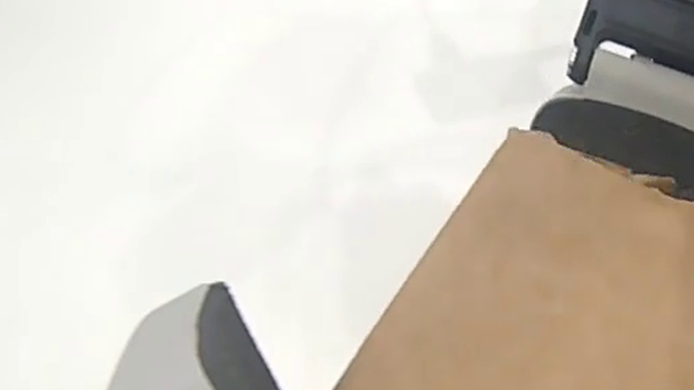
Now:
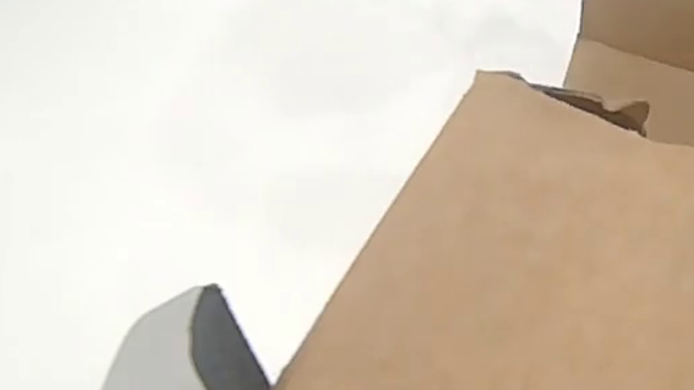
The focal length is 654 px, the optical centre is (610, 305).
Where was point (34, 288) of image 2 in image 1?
[21, 384]
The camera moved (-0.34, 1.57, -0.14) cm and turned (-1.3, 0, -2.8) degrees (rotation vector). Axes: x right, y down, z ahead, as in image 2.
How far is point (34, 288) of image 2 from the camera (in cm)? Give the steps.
Same point in image 1: (21, 384)
Lens distortion: too large to triangulate
Depth by eye ≈ 18.3 cm
